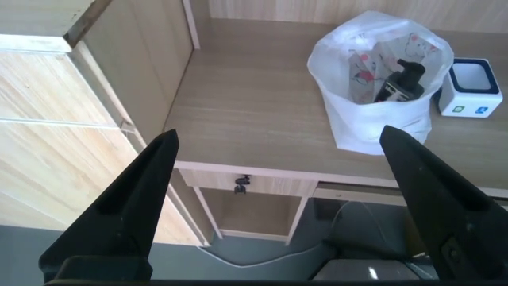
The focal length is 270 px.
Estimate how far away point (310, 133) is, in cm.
51.3
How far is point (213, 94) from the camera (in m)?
0.568
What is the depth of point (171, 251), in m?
1.050
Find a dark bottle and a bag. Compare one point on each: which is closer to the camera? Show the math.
Dark bottle: pixel (401, 87), depth ≈ 44.9 cm
Bag: pixel (352, 63), depth ≈ 61.3 cm
Comparison: 44.9 < 61.3
Closer: dark bottle
